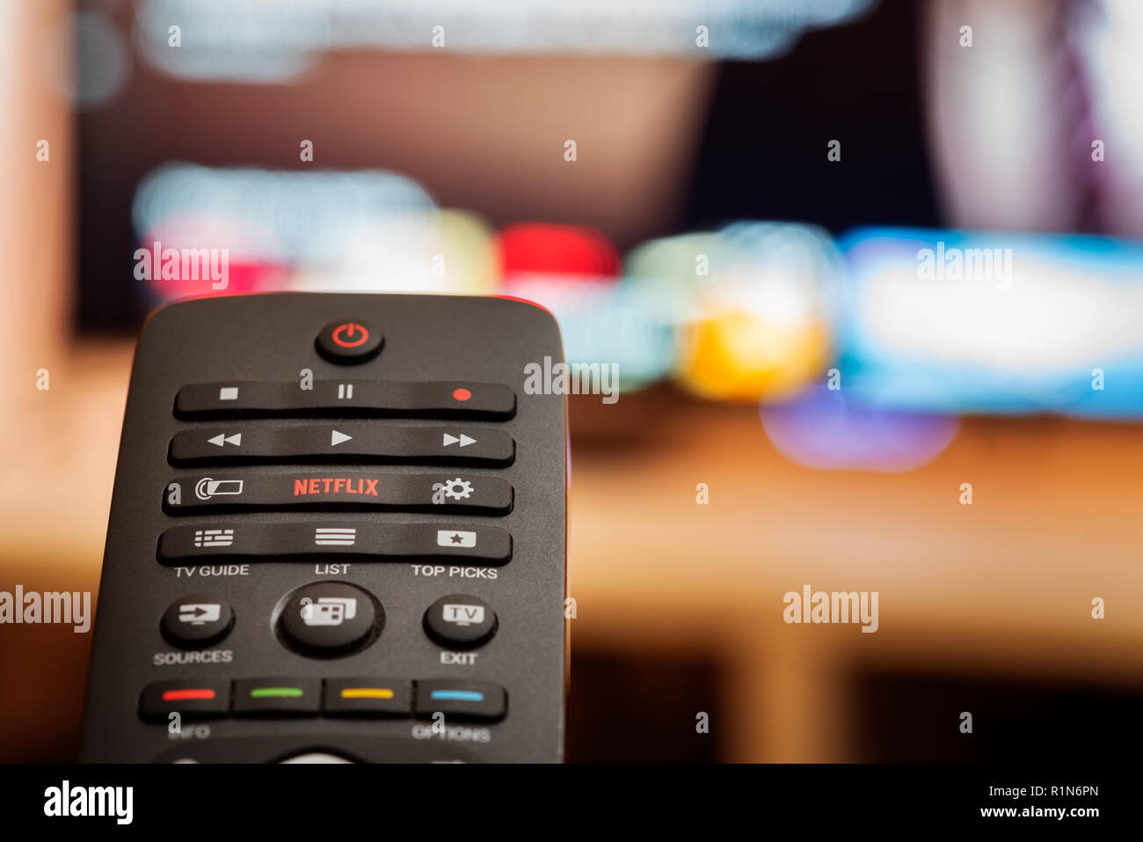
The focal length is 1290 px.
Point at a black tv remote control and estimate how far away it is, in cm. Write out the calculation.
Pixel: (335, 537)
Opposite edges: (163, 760), (517, 303)
Apparent size = √((517 − 163)² + (760 − 303)²) = 578 px
Actual size ≈ 6.1 cm
Distance = focal length × actual size / apparent size = 1290 × 6.1 / 578 = 13.6 cm
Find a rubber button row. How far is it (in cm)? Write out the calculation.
Pixel: (324, 697)
Opposite edges: (140, 700), (506, 697)
Apparent size = √((506 − 140)² + (700 − 697)²) = 366 px
Actual size ≈ 3.6 cm
Distance = focal length × actual size / apparent size = 1290 × 3.6 / 366 = 12.7 cm
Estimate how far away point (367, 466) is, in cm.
14.1
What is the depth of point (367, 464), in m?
0.141
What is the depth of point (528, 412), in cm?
14.6
